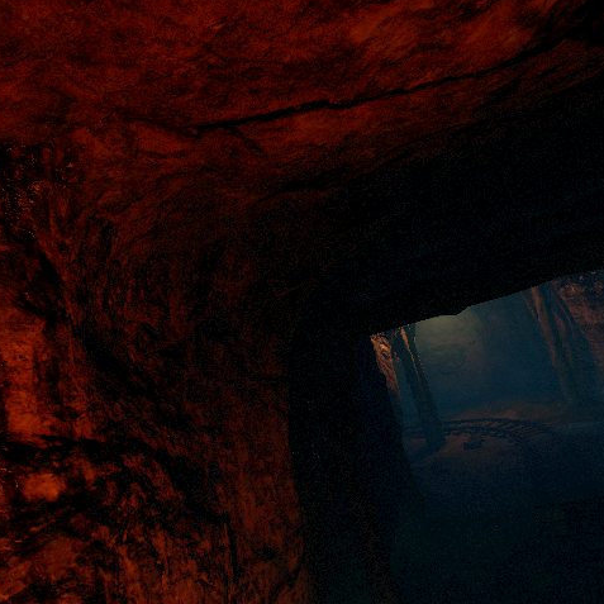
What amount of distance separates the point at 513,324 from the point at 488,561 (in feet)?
38.0

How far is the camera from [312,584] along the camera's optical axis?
3.84 m

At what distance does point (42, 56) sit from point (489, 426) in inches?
516

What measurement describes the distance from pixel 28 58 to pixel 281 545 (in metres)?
3.60

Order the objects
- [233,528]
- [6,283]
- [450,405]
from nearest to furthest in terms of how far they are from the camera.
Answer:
[6,283] < [233,528] < [450,405]

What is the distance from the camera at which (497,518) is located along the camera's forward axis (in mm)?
6783

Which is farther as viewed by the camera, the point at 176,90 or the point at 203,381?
the point at 203,381

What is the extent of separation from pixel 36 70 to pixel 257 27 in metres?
0.59

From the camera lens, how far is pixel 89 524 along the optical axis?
1.70 meters

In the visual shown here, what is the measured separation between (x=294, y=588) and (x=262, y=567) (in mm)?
553

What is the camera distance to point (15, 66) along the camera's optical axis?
43.1 inches

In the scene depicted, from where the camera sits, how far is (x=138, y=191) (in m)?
1.79

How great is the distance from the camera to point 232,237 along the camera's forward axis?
8.70 feet

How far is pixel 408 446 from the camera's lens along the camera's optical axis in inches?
483

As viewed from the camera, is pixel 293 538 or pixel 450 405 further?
pixel 450 405

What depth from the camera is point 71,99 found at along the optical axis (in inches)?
50.5

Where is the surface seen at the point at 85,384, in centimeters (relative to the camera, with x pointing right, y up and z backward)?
(-98, -38, -183)

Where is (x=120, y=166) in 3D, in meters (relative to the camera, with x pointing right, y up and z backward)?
(-0.67, 0.49, -1.57)

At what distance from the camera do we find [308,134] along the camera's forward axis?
1608 millimetres

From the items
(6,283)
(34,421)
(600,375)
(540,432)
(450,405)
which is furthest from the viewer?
(450,405)

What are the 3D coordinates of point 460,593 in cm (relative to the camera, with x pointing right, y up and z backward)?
(213, -393, -505)

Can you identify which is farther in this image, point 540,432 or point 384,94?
point 540,432

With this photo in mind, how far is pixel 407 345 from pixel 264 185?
10.4 metres
